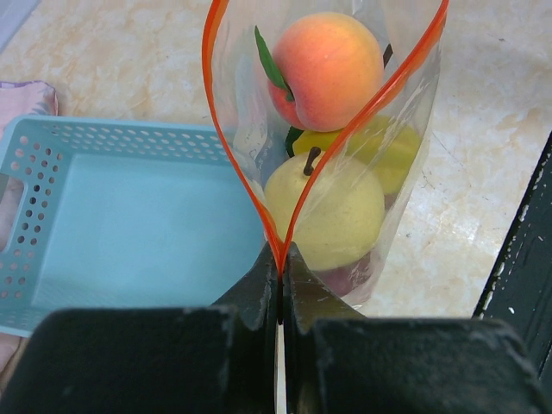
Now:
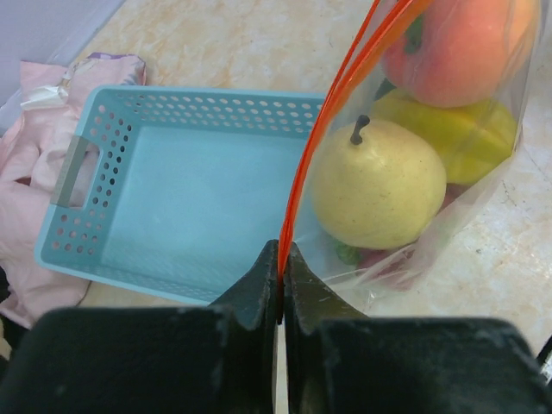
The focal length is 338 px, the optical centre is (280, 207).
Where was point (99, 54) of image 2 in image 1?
[1, 83]
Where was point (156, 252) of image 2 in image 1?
[94, 286]
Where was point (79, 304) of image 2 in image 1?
[12, 359]
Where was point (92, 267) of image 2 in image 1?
[20, 313]
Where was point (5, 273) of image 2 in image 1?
out of view
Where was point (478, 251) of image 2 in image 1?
[407, 235]
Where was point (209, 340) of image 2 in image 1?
on the gripper
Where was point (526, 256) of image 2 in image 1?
[449, 233]
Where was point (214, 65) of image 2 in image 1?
[131, 85]
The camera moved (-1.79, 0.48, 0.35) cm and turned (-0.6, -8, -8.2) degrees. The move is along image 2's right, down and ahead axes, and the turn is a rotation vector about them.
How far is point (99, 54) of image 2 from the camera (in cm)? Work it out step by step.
Match in image 1: (1, 83)
Lens distortion: small
Without the rotation = (1, 83) rotated by (0.6, 8, 8.2) degrees = (90, 59)
Disparity in x = 90 - 99 = -9 px, too small to triangulate
Depth by eye ~ 48.5 cm
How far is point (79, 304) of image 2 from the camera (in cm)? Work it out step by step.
Match in image 1: (12, 359)
Lens distortion: small
Without the rotation = (12, 359) rotated by (0.6, 8, 8.2) degrees = (66, 308)
Disparity in x = 66 - 79 = -13 px
Pixels from centre = 66 - 280 = -214 px
Depth = (focal length * move right - pixels from centre * move ahead) / disparity = (338 * (-1.79) - (-214) * 0.35) / (-13) = (-605.02 - (-74.9)) / (-13) = -530.12 / (-13) = 40.8 cm
